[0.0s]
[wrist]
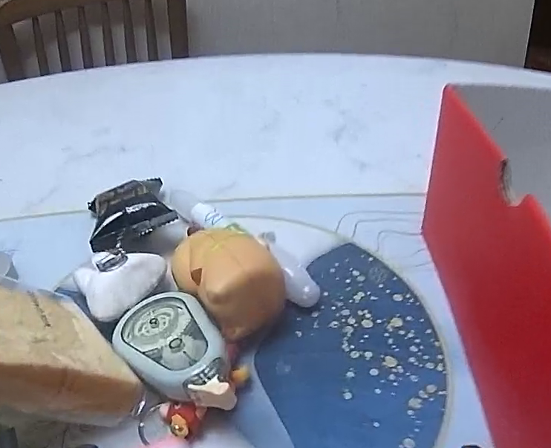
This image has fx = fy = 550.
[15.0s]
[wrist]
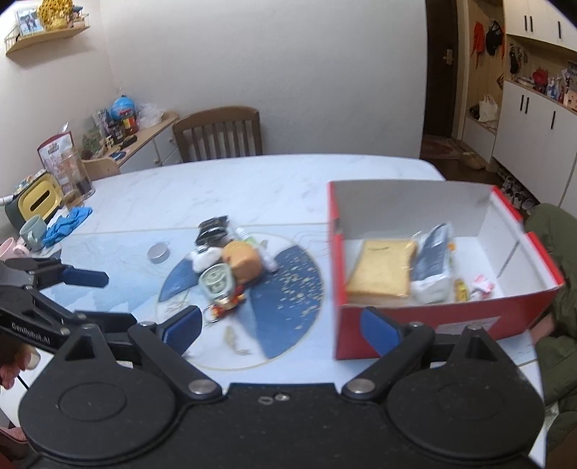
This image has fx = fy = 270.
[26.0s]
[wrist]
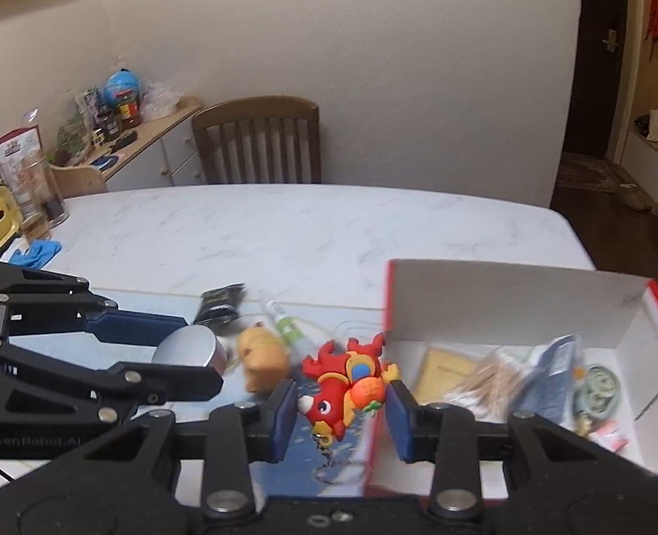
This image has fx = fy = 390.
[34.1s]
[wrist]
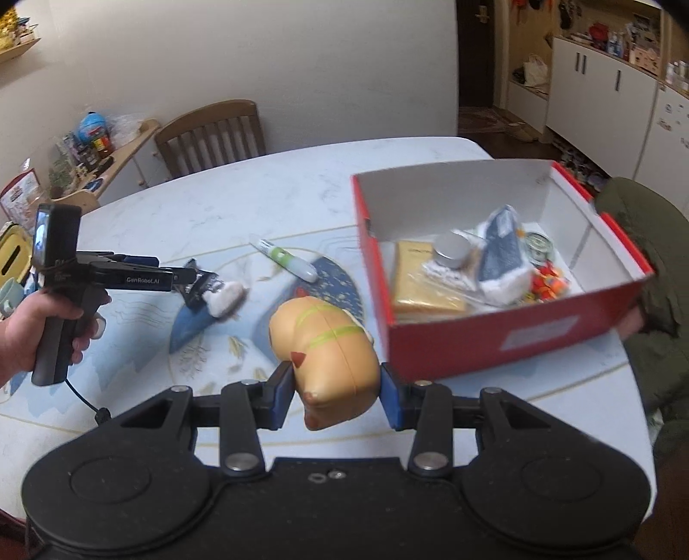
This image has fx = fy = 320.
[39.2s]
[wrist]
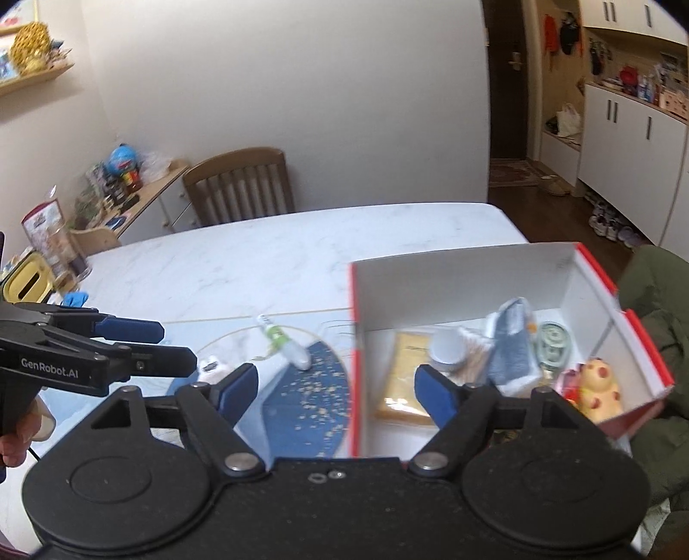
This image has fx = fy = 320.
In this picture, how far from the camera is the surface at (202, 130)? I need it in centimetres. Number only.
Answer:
110.1
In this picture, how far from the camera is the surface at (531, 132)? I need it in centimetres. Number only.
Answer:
231.9
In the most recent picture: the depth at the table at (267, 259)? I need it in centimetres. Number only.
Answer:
55.5
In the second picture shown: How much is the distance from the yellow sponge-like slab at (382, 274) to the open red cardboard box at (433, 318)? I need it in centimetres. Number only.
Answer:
11.1
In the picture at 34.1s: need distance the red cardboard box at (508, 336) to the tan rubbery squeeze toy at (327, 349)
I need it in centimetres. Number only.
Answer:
17.6
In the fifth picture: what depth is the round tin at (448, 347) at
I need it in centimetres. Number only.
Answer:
28.1
